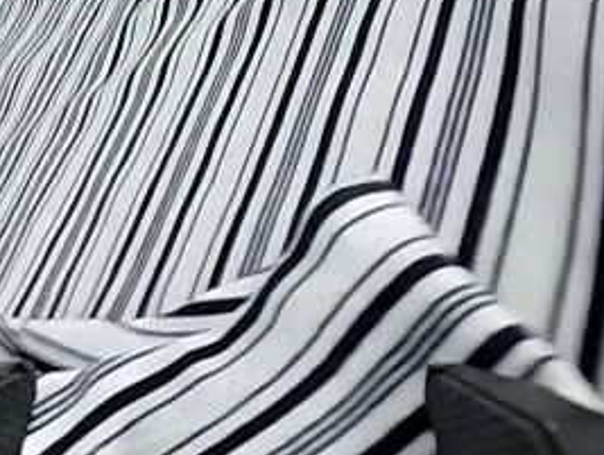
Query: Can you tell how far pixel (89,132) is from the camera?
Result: Approximately 26.4 centimetres.
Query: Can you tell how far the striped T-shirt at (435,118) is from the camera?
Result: Approximately 16.1 centimetres.
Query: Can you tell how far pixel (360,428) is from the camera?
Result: Approximately 11.7 centimetres.
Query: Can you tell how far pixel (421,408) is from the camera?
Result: Approximately 11.4 centimetres.
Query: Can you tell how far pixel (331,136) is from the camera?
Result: Approximately 17.7 centimetres.
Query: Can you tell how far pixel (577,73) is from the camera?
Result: Approximately 14.6 centimetres.
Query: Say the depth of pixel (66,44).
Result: Somewhere near 33.3 centimetres.
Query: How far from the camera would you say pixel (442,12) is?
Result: Estimated at 18.3 centimetres.
